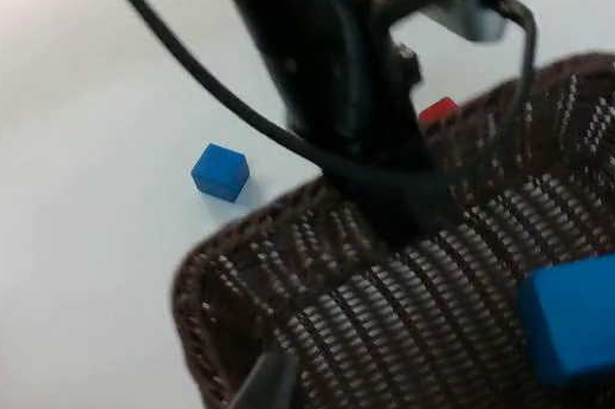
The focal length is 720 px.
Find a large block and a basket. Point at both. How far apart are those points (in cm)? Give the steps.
Large block: at (588, 318), depth ≈ 41.3 cm
Basket: at (251, 304), depth ≈ 44.8 cm
Difference in the image plane ≈ 19.6 cm
Depth difference = 44.8 − 41.3 = 3.5 cm
Distance = √(difference in the image plane² + depth difference²) = √(19.6² + 3.5²) = 19.9 cm
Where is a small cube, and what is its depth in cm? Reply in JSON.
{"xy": [220, 170], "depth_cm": 51.3}
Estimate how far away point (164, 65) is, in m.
0.596
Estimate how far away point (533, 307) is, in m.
0.435
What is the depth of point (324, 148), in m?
0.345
